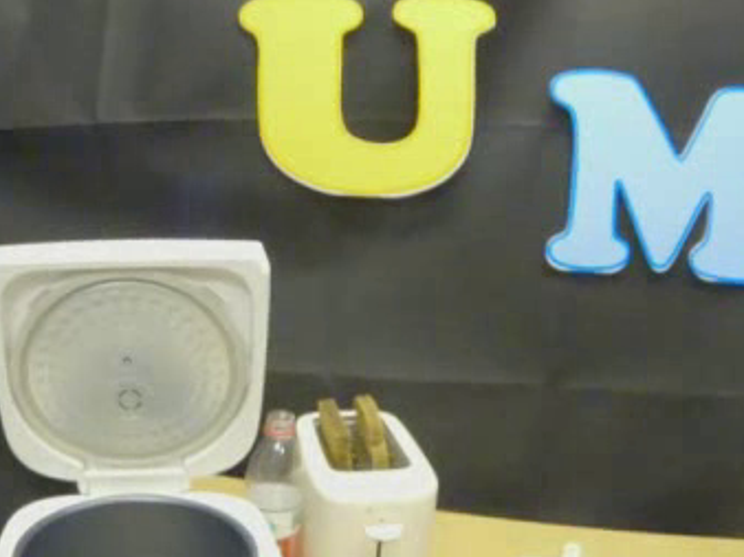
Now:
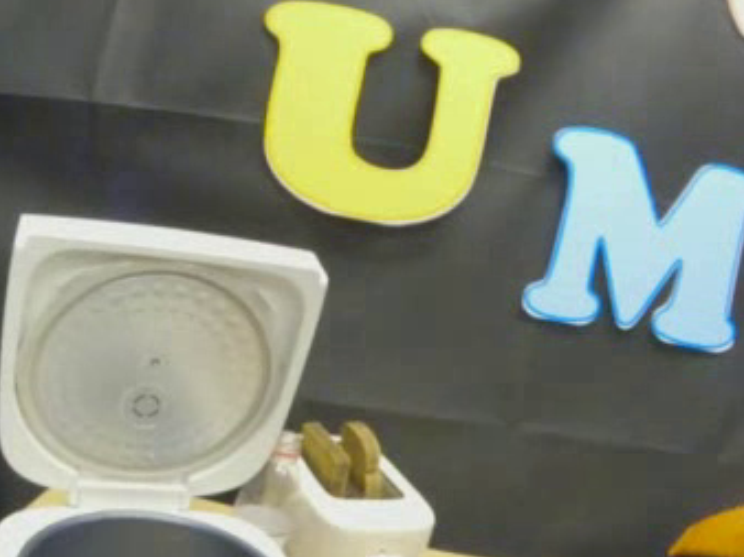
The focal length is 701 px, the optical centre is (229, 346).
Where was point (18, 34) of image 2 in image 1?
[23, 70]
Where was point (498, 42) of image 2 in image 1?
[470, 1]
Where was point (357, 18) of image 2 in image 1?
[325, 1]
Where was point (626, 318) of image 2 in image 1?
[660, 260]
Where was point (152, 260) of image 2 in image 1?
[103, 272]
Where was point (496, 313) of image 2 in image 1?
[522, 271]
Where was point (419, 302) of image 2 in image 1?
[441, 269]
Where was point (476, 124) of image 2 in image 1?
[462, 85]
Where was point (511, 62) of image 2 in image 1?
[486, 18]
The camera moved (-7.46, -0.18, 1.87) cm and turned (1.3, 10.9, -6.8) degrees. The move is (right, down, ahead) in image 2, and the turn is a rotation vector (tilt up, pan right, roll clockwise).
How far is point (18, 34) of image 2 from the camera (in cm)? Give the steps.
Same point in image 1: (23, 70)
Lens distortion: too large to triangulate
Depth: about 49.1 cm
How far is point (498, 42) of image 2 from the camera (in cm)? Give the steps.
Same point in image 1: (470, 1)
Lens distortion: too large to triangulate
Depth: about 44.1 cm
